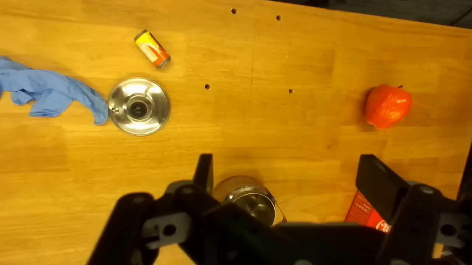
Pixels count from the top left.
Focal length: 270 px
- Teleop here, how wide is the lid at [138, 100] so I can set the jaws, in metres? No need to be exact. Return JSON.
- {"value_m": 0.09}
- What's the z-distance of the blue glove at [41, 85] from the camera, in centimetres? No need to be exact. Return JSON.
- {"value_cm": 39}
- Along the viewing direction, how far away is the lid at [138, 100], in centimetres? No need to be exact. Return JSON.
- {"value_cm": 42}
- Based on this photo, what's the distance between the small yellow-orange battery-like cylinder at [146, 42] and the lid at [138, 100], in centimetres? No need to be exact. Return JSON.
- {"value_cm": 9}
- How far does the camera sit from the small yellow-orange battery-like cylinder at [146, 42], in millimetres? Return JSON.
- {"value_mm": 400}
